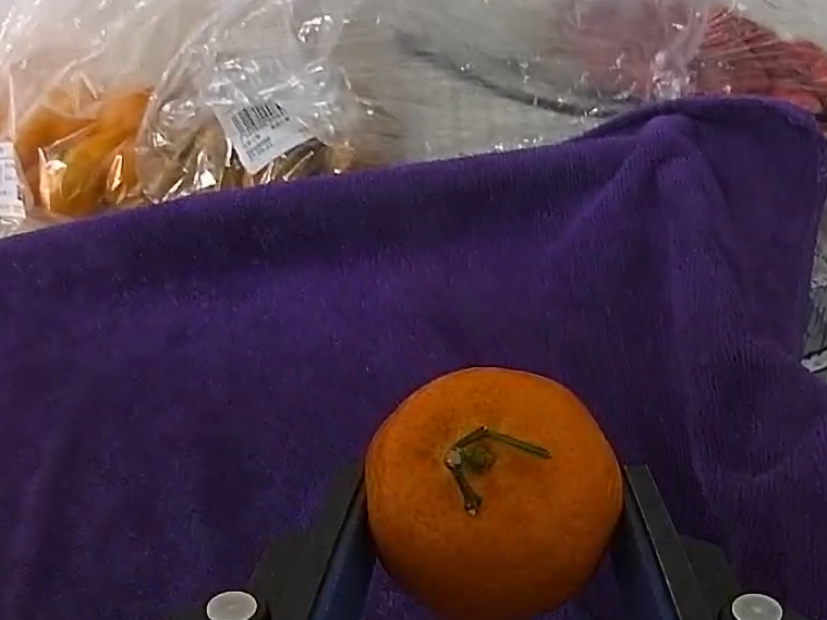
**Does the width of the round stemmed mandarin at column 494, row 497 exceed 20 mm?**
Yes

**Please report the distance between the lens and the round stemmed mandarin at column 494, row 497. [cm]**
Approximately 9.4 cm

